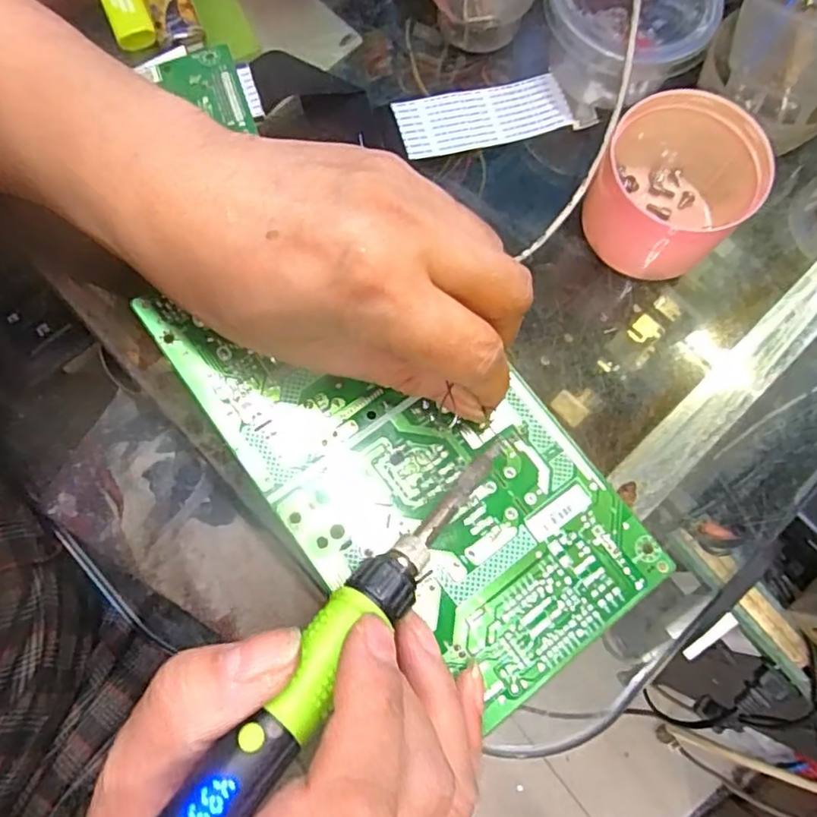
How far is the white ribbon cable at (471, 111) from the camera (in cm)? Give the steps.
Opposite edges: (398, 132), (567, 100)
True span ~ 8.6 cm
Span in the image = sqrt((567 - 398)**2 + (132 - 100)**2) = 172 px
Focal length ~ 610 px
Distance = focal length * true span / span in the image = 610 * 8.6 / 172 = 30.5 cm
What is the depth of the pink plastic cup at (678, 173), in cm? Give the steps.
Opposite edges: (593, 252), (750, 115)
True span ~ 9.2 cm
Span in the image = sqrt((750 - 593)**2 + (252 - 115)**2) = 208 px
Distance = focal length * true span / span in the image = 610 * 9.2 / 208 = 27.0 cm
